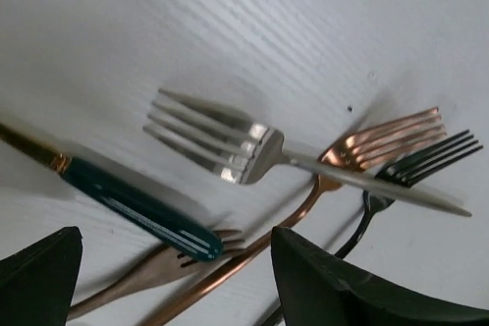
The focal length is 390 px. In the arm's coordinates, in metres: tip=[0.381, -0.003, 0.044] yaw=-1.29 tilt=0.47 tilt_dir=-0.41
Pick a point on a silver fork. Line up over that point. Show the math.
Silver fork: pixel (239, 148)
Going straight down, the gripper lands at: (161, 209)
Gap right in the image ~ 0.033 m
Gap up in the image ~ 0.025 m
Image right, in the arm's axes = (cos(yaw), sin(yaw)) = (cos(-1.29), sin(-1.29)) = (0.277, -0.961)
Image up, in the arm's axes = (-sin(yaw), cos(yaw)) = (0.961, 0.277)
Move = gap right * image right + gap up * image up = 0.033 * (0.277, -0.961) + 0.025 * (0.961, 0.277) = (0.033, -0.025) m
New position = tip + move = (0.381, -0.003) + (0.033, -0.025) = (0.414, -0.028) m
Distance to move = sqrt(0.033**2 + (-0.025)**2) = 0.041 m
Lined up already (within 0.02 m)? 0.041 >= 0.02, so no
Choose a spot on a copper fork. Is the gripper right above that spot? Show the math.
Copper fork: pixel (360, 150)
Going straight down, the gripper lands at: (161, 209)
Gap right in the image ~ 0.103 m
Gap up in the image ~ 0.011 m
Image right, in the arm's axes = (cos(yaw), sin(yaw)) = (cos(-1.29), sin(-1.29)) = (0.277, -0.961)
Image up, in the arm's axes = (-sin(yaw), cos(yaw)) = (0.961, 0.277)
Move = gap right * image right + gap up * image up = 0.103 * (0.277, -0.961) + 0.011 * (0.961, 0.277) = (0.039, -0.096) m
New position = tip + move = (0.381, -0.003) + (0.039, -0.096) = (0.420, -0.099) m
Distance to move = sqrt(0.039**2 + (-0.096)**2) = 0.104 m
Lined up (within 0.02 m)? 0.104 >= 0.02, so no
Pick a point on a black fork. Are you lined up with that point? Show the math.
Black fork: pixel (419, 165)
Going straight down, the gripper lands at: (161, 209)
Gap right in the image ~ 0.144 m
Gap up in the image ~ -0.003 m
Image right, in the arm's axes = (cos(yaw), sin(yaw)) = (cos(-1.29), sin(-1.29)) = (0.277, -0.961)
Image up, in the arm's axes = (-sin(yaw), cos(yaw)) = (0.961, 0.277)
Move = gap right * image right + gap up * image up = 0.144 * (0.277, -0.961) + (-0.003) * (0.961, 0.277) = (0.037, -0.139) m
New position = tip + move = (0.381, -0.003) + (0.037, -0.139) = (0.418, -0.142) m
Distance to move = sqrt(0.037**2 + (-0.139)**2) = 0.144 m
Lined up (within 0.02 m)? 0.144 >= 0.02, so no
